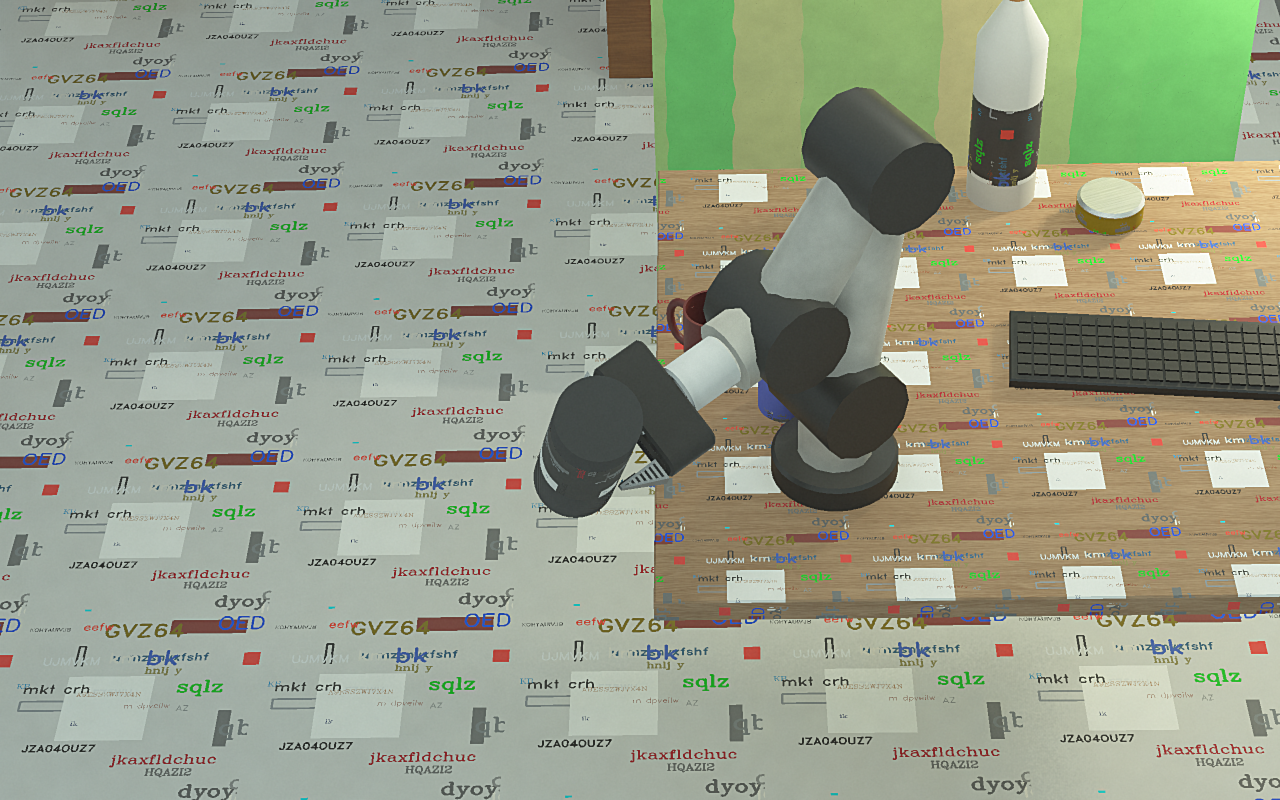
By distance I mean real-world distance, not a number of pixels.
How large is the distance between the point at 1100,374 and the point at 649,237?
1.430 m

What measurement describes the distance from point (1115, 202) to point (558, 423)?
101.2 cm

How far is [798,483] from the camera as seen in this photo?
2769 mm

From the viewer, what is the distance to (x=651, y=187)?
4.332 meters

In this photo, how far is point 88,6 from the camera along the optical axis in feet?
15.832

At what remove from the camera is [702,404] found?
102.92 inches

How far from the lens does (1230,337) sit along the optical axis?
9.712 feet

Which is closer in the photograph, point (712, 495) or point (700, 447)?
point (700, 447)

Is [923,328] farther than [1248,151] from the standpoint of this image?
No

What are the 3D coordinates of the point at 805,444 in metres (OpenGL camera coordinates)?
(0.184, -0.049, -2.773)

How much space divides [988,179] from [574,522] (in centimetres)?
89.8

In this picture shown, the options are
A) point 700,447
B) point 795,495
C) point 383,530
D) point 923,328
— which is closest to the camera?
point 700,447

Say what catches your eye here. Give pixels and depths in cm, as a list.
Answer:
- can [1109, 206]: 313.0 cm

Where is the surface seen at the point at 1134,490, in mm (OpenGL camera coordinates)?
(554, -101, -2793)

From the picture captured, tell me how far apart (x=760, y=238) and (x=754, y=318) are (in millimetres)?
563

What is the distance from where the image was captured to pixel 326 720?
342.9 cm

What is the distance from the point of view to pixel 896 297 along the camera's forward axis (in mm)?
3062

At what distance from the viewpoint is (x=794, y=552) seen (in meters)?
2.734
